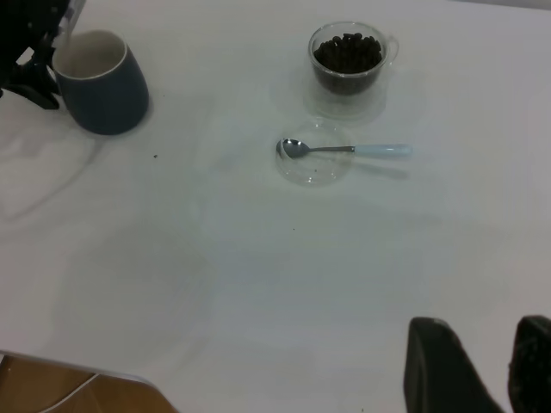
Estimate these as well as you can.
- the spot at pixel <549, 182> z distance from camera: 54.8 cm
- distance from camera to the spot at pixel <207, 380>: 45.8 cm
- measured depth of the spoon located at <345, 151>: 58.0 cm
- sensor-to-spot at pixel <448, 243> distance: 51.6 cm
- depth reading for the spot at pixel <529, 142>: 57.5 cm
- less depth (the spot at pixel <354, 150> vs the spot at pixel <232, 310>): the spot at pixel <232, 310>
